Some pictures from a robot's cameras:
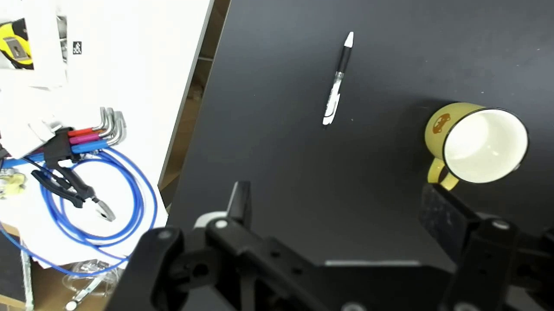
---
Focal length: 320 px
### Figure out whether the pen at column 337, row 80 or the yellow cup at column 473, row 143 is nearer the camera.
The yellow cup.

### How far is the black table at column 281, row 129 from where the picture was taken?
Approx. 0.482 meters.

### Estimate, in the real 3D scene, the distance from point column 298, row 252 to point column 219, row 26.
Approx. 0.396 meters.

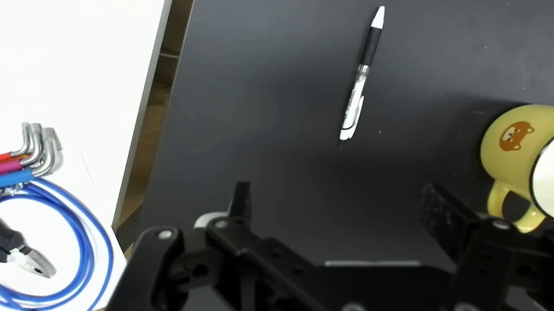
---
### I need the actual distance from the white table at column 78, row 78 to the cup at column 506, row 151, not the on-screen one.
Approx. 0.440 meters.

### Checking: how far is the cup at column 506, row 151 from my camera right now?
Approx. 0.288 meters.

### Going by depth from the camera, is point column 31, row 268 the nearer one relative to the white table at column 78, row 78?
Nope.

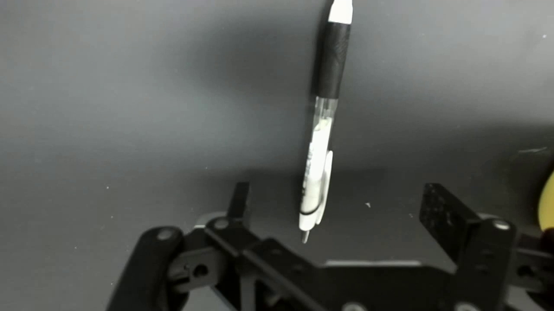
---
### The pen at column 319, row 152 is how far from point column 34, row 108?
Approx. 0.143 meters.

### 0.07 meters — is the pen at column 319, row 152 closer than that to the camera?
Nope.

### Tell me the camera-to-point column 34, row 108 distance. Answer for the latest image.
Approx. 0.157 meters.

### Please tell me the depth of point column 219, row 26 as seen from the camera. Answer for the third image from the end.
Approx. 0.502 meters.

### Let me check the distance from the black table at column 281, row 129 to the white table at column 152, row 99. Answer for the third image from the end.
Approx. 0.216 meters.

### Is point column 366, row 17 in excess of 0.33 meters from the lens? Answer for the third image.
Nope.

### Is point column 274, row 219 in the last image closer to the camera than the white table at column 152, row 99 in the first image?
Yep.

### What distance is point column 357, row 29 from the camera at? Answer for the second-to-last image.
Approx. 0.303 meters.

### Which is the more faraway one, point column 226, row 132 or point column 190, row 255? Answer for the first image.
Point column 226, row 132.

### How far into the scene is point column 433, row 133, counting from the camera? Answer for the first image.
Approx. 0.420 meters.

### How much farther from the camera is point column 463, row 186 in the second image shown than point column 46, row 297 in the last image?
0.153 meters.

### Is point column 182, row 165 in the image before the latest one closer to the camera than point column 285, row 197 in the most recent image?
Nope.

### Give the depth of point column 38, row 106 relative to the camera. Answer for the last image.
Approx. 0.156 meters.

